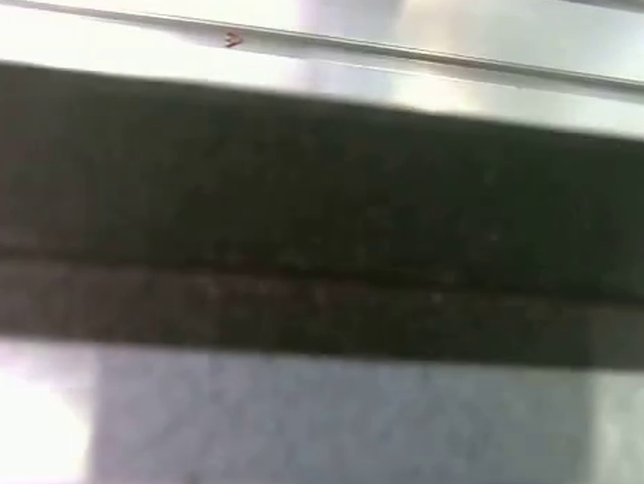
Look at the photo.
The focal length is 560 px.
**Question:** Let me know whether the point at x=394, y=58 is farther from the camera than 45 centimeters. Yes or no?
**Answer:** No

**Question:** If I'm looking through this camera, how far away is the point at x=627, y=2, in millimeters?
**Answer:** Looks like 234 millimeters.

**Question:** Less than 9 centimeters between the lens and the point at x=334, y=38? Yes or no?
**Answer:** No

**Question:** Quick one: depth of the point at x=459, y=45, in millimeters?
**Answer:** Looks like 219 millimeters.

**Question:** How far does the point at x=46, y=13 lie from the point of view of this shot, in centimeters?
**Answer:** I'd estimate 18.9 centimeters.

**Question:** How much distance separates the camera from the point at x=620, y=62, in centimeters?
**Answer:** That's 23.2 centimeters.

